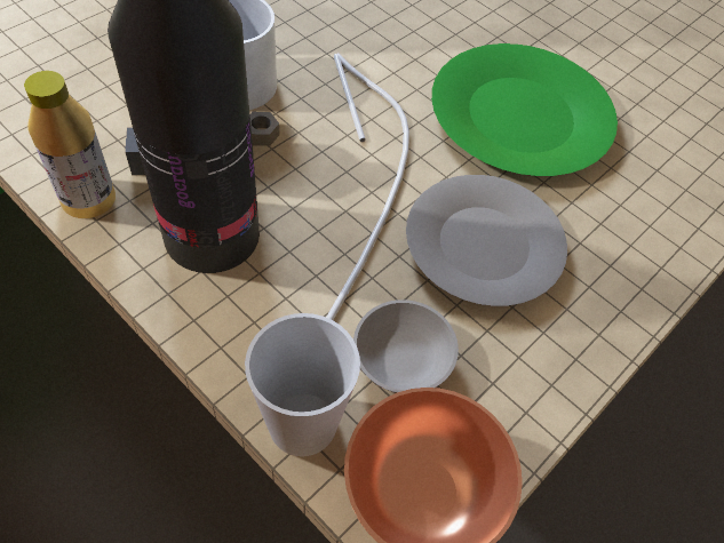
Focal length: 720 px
Which one is deeper in the image, the cup seen at (302, 380) or the point at (515, 193)?
The point at (515, 193)

Give the depth of the point at (705, 472) relative to the camera. Measure in centimetres.
153.4cm

Does the bottle seen at (68, 146) sit beyond the 40cm mark from the camera?
Yes

how about the plate seen at (524, 110), is it farther than 30cm from the camera
Yes

